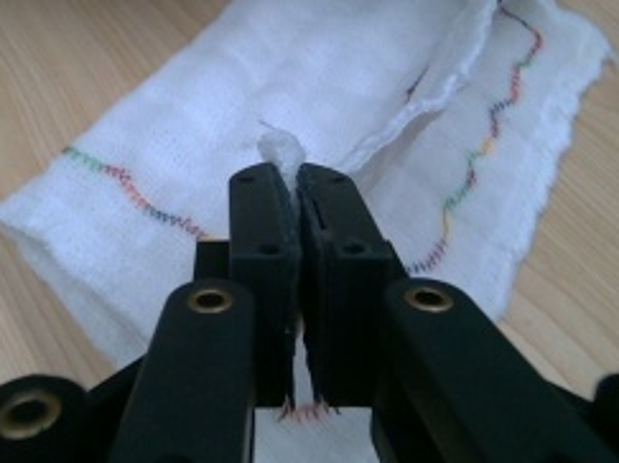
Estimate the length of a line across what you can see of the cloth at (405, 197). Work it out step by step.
Physical span ~ 15.8 cm
Opposite edges: (235, 4), (503, 307)
Apparent span = sqrt((503 - 235)**2 + (307 - 4)**2) = 405 px
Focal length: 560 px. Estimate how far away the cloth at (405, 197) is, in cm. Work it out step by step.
Depth = focal length * physical span / apparent span = 560 * 15.8 / 405 = 21.8 cm
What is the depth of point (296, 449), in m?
0.149
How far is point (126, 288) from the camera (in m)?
0.168
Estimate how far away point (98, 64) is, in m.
0.219
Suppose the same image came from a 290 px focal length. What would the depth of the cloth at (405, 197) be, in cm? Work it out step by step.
Depth = focal length * physical span / apparent span = 290 * 15.8 / 405 = 11.3 cm
